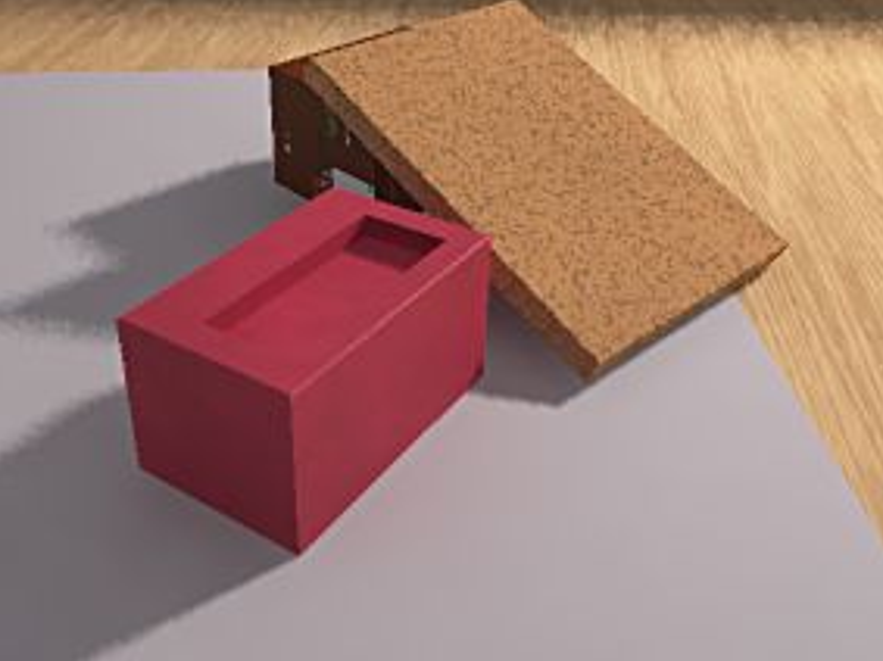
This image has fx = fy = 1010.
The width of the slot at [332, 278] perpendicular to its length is 1.1 in.
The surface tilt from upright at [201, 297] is 89°.
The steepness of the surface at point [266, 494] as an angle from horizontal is 90°.
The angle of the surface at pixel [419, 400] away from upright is 0°.
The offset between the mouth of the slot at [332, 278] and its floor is 0.3 in.
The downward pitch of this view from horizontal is 34°.
